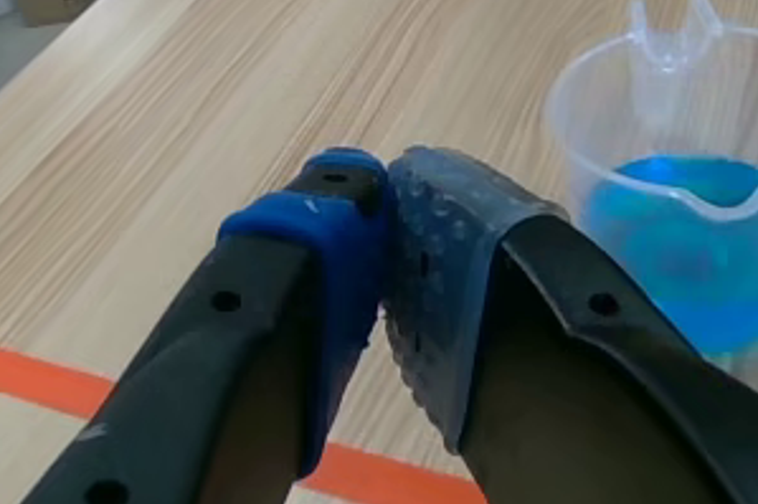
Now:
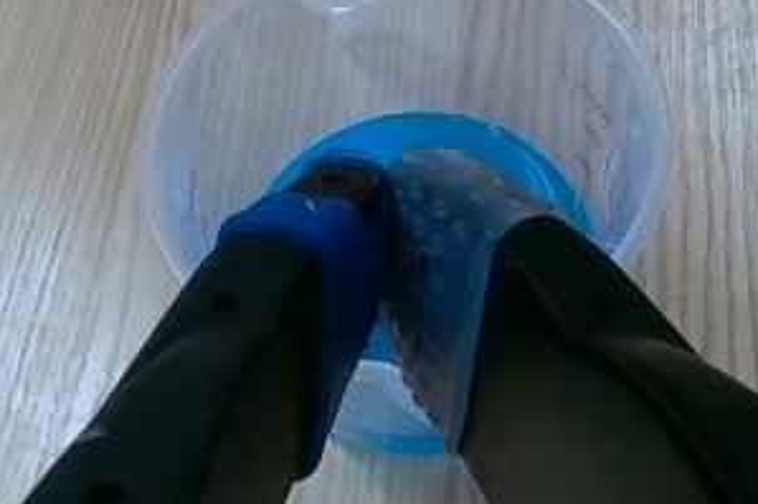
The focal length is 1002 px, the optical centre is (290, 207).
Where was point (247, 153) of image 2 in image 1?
[599, 134]
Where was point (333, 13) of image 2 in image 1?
[663, 70]
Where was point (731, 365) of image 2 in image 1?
out of view
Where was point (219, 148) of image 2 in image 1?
[586, 123]
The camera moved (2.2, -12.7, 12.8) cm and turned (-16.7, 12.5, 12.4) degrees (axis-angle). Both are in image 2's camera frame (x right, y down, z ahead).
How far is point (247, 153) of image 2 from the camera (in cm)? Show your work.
Match in image 1: (599, 134)
Lens distortion: small
Without the rotation = (599, 134) rotated by (16.7, -12.5, -12.4) degrees = (330, -209)
Parallax in y = -209 − 153 = -362 px
Pixels from centre = -209 − 207 = -416 px
Depth = (focal length × move down − pixels from centre × move ahead) / parallax = (1002 × (-12.7) − (-416) × 12.8) / (-362) = (-12725.4 − (-5324.8)) / (-362) = -7400.6 / (-362) = 20.4 cm
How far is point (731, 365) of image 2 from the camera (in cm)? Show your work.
Match in image 1: out of view, so can't triangulate
Estimated depth ≈ 22.8 cm
